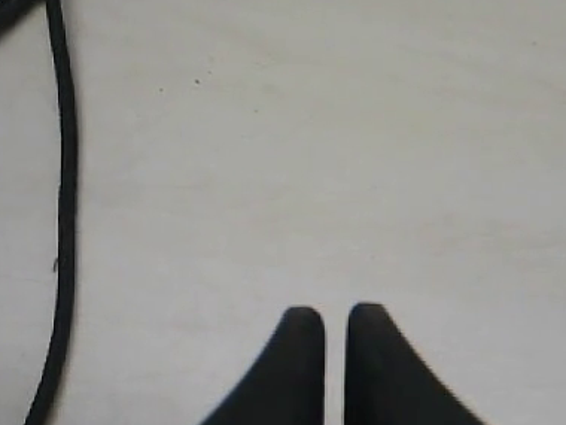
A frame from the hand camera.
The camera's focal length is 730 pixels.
Input: Which of the spot at pixel (542, 330) and the spot at pixel (55, 48) is at the greater distance from the camera?
(A) the spot at pixel (542, 330)
(B) the spot at pixel (55, 48)
Output: (B) the spot at pixel (55, 48)
Input: Tell me the distance from the viewpoint to the spot at pixel (182, 18).
(A) 49.6cm
(B) 34.0cm
(C) 72.5cm
Output: (B) 34.0cm
Input: dist the spot at pixel (542, 330) to the spot at pixel (8, 412)?
(A) 9.6cm
(B) 20.3cm
Output: (B) 20.3cm
Input: What's the depth of the spot at pixel (298, 69) in this frame?
(A) 18.3cm
(B) 32.7cm
Output: (B) 32.7cm
Input: how far apart the spot at pixel (81, 324) and the spot at pixel (55, 48)
(A) 55.8cm
(B) 12.5cm
(C) 26.4cm
(D) 117.7cm
Output: (B) 12.5cm
Input: How far away from the viewer does the spot at pixel (239, 284) sit?
(A) 62.3cm
(B) 29.4cm
Output: (B) 29.4cm
